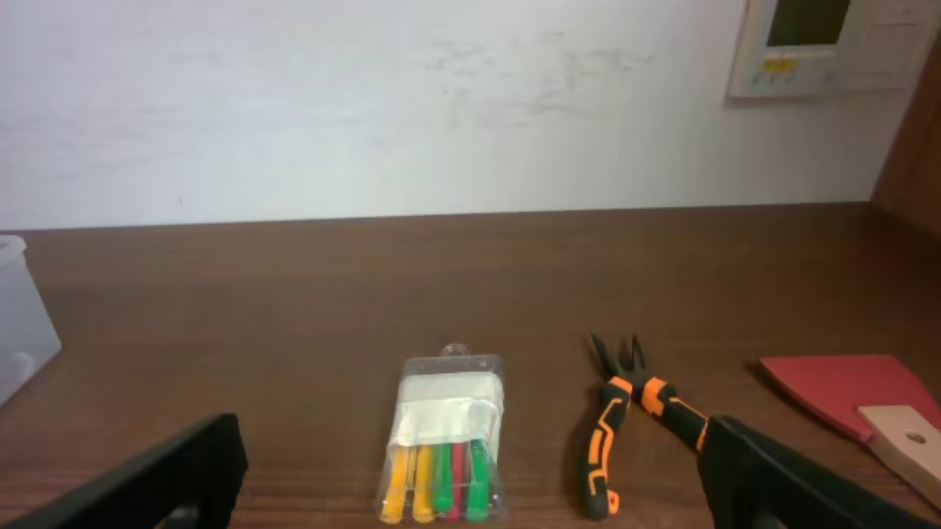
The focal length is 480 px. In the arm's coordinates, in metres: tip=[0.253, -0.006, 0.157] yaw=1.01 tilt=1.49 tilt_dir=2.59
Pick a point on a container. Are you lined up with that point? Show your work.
Container: at (31, 344)
Spot straight below the gripper: below the picture
Offset right in the picture ≈ -0.343 m
Offset up in the picture ≈ 0.220 m
Picture right, in the arm's axes = (cos(yaw), sin(yaw)) = (cos(1.01), sin(1.01)) = (0.532, 0.847)
Picture up, in the arm's axes = (-sin(yaw), cos(yaw)) = (-0.847, 0.532)
Move = offset right * picture right + offset up * picture up = -0.343 * (0.532, 0.847) + 0.220 * (-0.847, 0.532) = (-0.369, -0.173) m
New position = tip + move = (0.253, -0.006) + (-0.369, -0.173) = (-0.116, -0.179) m
Length of the move = sqrt((-0.369)^2 + (-0.173)^2) = 0.408 m
Lined up (within 0.02 m)? 0.408 >= 0.02, so no
